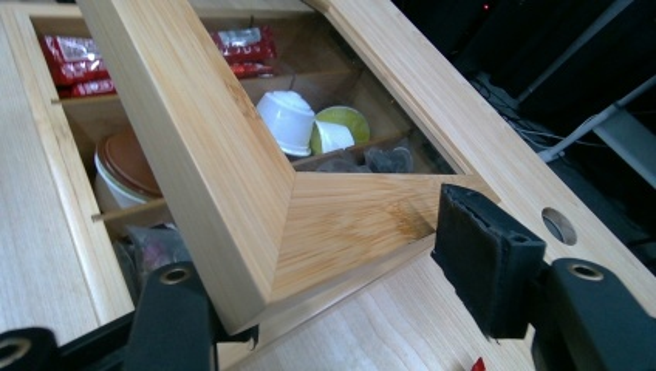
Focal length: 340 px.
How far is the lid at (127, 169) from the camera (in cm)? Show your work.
Actual span ~ 3.4 cm
Opposite edges: (112, 136), (138, 193)
Span in pixels = sqrt((138 - 112)**2 + (193 - 136)**2) = 63 px
Distance from the camera = focal length * actual span / span in pixels = 340 * 3.4 / 63 = 18.3 cm
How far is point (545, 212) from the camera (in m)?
0.397
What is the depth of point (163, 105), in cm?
7.5
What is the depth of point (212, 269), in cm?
6.7
